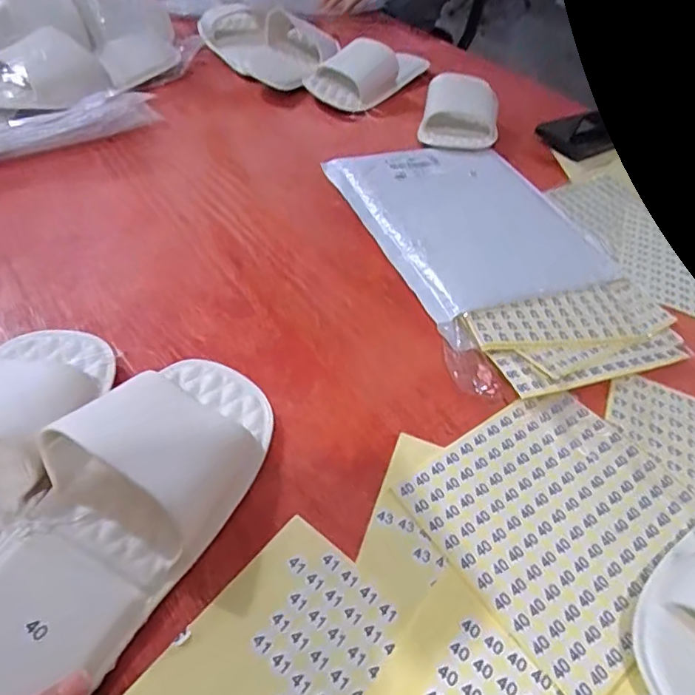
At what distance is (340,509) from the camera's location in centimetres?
34.3

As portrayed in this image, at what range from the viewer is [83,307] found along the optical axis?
0.448 meters

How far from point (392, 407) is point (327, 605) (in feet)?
0.478

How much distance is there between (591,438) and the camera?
39.3 centimetres

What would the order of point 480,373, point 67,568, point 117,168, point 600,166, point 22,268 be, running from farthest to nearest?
point 600,166 > point 117,168 > point 22,268 > point 480,373 > point 67,568

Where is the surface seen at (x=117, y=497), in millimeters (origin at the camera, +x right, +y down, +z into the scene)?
(-135, 88, 316)

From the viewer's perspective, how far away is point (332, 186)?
1.940ft

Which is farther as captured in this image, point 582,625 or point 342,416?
point 342,416

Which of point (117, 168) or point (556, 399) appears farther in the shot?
point (117, 168)

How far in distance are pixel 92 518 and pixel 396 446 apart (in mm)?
194

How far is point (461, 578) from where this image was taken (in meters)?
0.319

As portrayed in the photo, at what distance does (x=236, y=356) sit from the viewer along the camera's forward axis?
41.3 cm

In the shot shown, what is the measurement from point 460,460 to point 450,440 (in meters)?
0.018

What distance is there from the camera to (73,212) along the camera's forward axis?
0.533 m

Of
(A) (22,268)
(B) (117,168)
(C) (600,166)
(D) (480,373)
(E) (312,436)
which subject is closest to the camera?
(E) (312,436)

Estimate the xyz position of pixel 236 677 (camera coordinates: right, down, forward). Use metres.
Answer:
(-0.057, 0.169, 0.276)

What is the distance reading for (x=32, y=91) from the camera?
0.628 metres

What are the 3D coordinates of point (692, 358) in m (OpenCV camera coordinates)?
(0.292, 0.010, 0.457)

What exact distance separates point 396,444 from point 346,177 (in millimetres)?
332

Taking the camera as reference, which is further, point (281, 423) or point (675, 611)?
point (281, 423)

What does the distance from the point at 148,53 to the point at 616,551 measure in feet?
2.716

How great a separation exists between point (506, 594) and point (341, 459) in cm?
12.9

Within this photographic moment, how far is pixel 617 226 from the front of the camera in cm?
59.5
